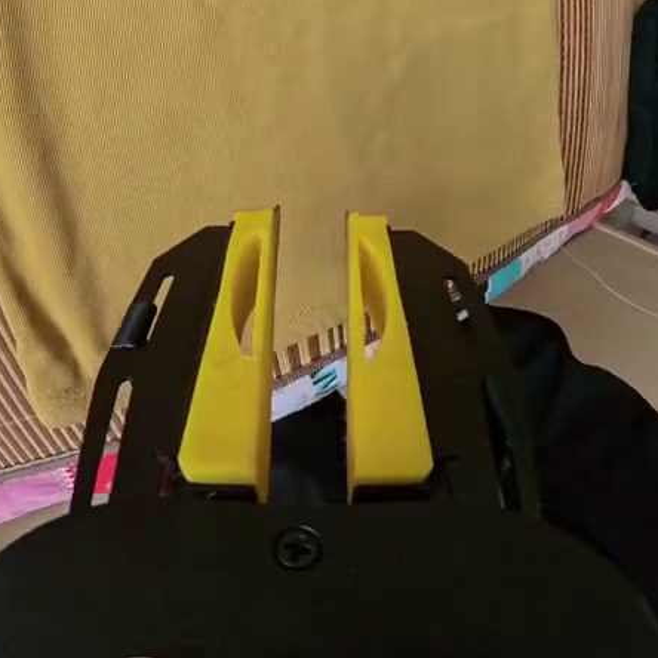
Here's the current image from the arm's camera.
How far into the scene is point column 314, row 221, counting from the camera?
Somewhere near 29.8cm.
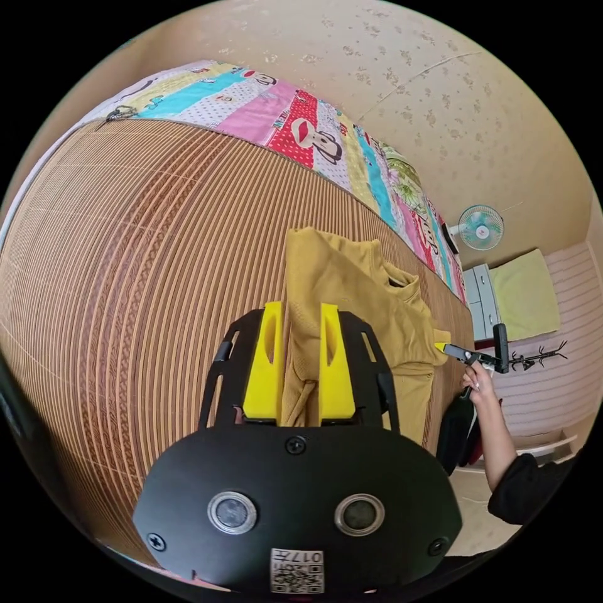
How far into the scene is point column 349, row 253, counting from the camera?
Somewhere near 33.0cm.
